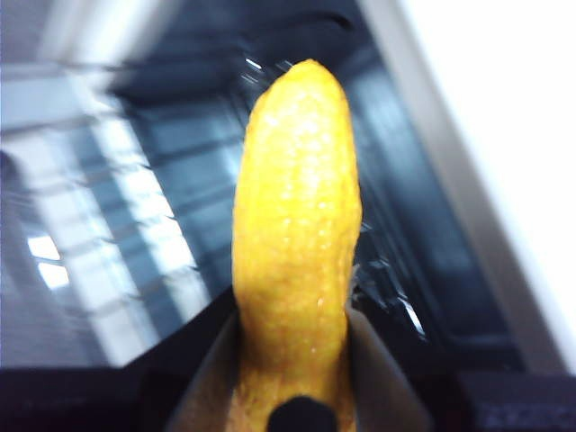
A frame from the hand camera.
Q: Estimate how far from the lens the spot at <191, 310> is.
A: 210 millimetres
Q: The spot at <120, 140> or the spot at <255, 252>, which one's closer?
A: The spot at <255, 252>
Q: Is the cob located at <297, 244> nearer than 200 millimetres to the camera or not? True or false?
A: True
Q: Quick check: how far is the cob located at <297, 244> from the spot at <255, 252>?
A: 11 millimetres
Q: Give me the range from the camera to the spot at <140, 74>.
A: 200 millimetres
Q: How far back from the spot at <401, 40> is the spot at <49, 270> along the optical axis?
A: 104 millimetres
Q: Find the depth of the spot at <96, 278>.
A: 204 millimetres
